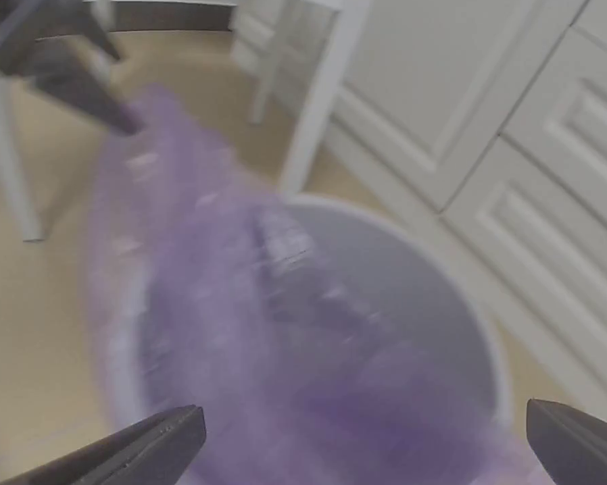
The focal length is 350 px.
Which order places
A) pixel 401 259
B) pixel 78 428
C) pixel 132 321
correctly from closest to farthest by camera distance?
pixel 132 321 → pixel 401 259 → pixel 78 428

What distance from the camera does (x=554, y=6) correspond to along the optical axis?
32.5cm

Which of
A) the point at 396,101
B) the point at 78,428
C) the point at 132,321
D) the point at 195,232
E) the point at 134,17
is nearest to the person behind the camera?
the point at 132,321

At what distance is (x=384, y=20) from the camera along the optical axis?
53.9 cm

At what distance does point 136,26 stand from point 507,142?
1076mm

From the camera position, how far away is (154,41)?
3.019 feet

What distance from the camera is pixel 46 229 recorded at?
0.441m

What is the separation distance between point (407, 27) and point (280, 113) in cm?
38.9

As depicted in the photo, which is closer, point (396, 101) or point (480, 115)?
point (480, 115)

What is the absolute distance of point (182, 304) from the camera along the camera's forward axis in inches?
6.91

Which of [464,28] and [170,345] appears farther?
[464,28]

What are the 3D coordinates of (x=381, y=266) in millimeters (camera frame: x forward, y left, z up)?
(269, -61, -19)

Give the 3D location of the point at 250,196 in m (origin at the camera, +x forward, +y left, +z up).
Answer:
(0.226, 0.034, 0.029)

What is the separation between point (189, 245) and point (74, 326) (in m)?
0.293

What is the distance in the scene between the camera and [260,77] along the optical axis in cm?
68.2

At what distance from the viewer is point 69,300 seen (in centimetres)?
39.1

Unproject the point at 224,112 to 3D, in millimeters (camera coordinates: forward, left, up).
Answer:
(759, 182, 289)

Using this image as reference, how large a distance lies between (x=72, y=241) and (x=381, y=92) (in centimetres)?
55.4

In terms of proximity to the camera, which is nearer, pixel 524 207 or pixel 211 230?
pixel 211 230

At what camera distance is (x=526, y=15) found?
14.14 inches

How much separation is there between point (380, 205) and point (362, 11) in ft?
1.465

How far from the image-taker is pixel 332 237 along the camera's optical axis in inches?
10.51

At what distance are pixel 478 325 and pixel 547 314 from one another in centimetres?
36.8
